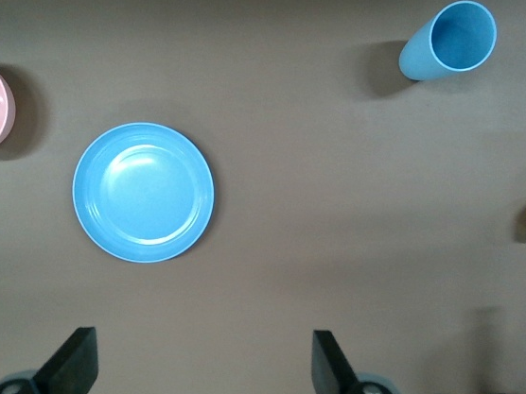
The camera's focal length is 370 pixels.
[request] Splitting the image down the middle and listing items per half, on which half's list, right or left, does the blue plate at pixel (142,185) appear? Format: JSON
[reply] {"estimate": "left"}
[request] Would the centre of the photo get closer to the blue plate at pixel (142,185) if the blue plate at pixel (142,185) were nudged slightly rightward? Format: JSON
[reply] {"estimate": "yes"}
